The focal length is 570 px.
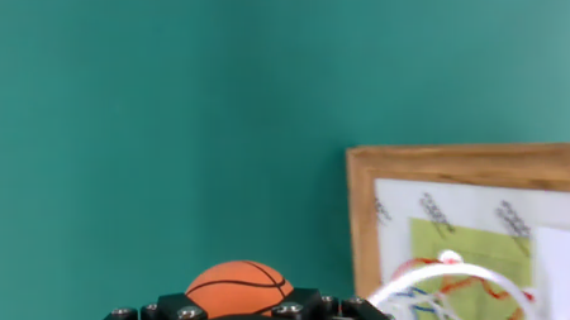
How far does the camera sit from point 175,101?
563 mm

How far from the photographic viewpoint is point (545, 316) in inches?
15.21

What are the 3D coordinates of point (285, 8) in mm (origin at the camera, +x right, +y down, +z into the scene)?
(1, -150, 565)

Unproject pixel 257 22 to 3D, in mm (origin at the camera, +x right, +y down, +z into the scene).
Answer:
(-27, -137, 564)

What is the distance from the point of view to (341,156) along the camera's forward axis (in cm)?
57.7

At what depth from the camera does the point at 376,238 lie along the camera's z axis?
0.56 metres

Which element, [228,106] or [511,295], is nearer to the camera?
[511,295]

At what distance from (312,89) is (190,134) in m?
0.13

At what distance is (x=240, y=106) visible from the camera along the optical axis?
56.8 cm

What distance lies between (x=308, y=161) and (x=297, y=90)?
0.07 m

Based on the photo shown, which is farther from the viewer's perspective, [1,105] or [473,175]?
[1,105]

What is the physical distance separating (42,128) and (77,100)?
4.5cm

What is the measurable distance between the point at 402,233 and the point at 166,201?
229 mm

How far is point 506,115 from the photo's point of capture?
58.5 cm

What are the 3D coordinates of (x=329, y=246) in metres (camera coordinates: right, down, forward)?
(0.045, 0.087, 0.581)

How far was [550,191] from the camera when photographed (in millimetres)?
375

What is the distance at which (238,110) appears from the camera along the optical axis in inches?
22.36

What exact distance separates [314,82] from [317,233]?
15.1 cm

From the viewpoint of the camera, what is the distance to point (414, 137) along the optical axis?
1.906 feet

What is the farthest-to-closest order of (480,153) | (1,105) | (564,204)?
(1,105), (480,153), (564,204)

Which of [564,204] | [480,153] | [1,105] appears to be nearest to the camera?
[564,204]

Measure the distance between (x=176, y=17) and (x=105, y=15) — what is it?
0.230 feet

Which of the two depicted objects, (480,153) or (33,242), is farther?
(33,242)
